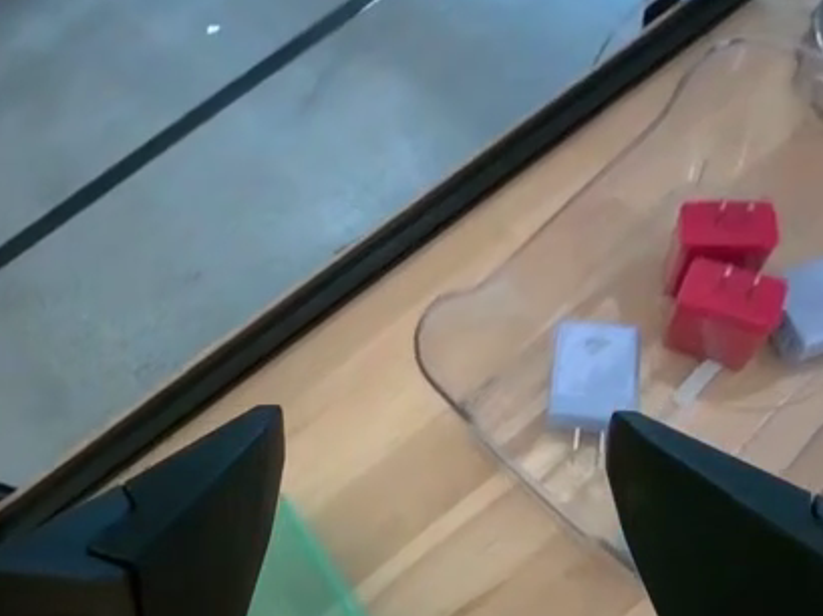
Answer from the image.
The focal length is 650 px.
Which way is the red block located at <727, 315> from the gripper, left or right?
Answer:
Confirmed: right.
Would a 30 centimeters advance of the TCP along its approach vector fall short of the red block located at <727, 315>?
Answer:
No.
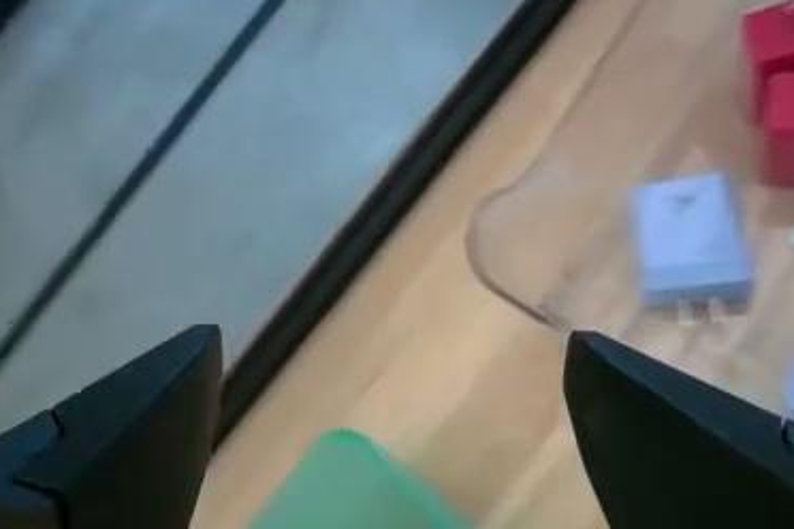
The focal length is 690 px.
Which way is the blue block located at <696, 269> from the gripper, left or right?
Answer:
Confirmed: right.
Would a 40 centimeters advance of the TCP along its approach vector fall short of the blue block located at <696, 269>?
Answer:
No.
